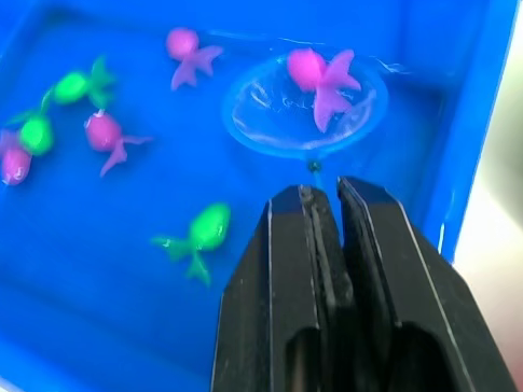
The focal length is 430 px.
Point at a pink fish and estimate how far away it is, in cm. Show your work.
Position in the image: (182, 39)
Edge pixels: (175, 59), (221, 53)
Size in pixels = sqrt((221 - 175)^2 + (59 - 53)^2) = 46 px
Real size ≈ 2.6 cm
Distance from the camera = focal length * real size / size in pixels = 430 * 2.6 / 46 = 24.3 cm
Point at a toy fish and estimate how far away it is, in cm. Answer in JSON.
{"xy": [307, 68], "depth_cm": 19.7}
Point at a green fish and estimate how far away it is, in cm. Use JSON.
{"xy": [209, 226], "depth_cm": 18.2}
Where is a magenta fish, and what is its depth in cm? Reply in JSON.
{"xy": [15, 159], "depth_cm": 22.9}
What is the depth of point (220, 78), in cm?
22.8
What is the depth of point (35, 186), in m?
0.230
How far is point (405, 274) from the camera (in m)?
0.061
